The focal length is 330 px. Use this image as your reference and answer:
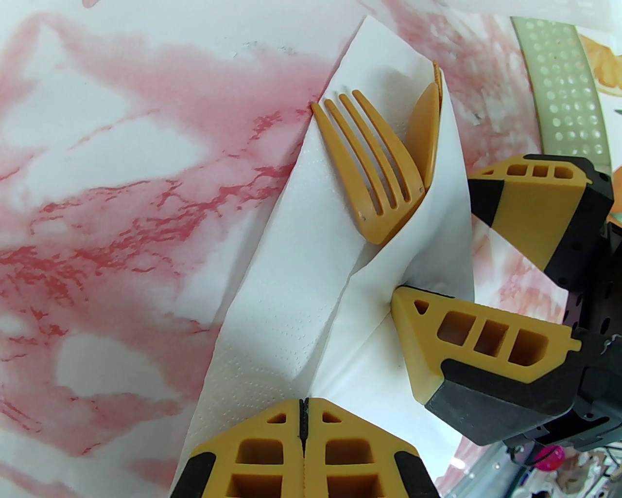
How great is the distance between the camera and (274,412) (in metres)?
0.08

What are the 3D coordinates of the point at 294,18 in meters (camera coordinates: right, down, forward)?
(-0.003, -0.074, 0.084)

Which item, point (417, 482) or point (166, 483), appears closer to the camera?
point (417, 482)

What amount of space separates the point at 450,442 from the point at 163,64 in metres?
0.21

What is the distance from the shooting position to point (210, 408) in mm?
79

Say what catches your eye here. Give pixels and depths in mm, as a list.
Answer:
- napkin (301, 273): 91 mm

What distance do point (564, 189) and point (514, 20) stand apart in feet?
0.99

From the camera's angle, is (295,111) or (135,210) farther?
(295,111)

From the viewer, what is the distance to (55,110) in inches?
2.02

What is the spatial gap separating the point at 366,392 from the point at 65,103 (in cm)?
12.9

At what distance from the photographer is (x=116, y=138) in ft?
0.20

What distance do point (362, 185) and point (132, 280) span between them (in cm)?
6.5

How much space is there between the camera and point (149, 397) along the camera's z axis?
70mm

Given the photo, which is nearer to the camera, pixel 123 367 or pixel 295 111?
pixel 123 367

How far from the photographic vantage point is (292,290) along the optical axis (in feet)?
0.30

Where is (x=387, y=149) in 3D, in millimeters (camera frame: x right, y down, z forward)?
(26, -31, 96)

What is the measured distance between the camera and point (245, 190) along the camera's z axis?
0.08 meters

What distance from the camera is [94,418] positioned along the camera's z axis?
60 mm
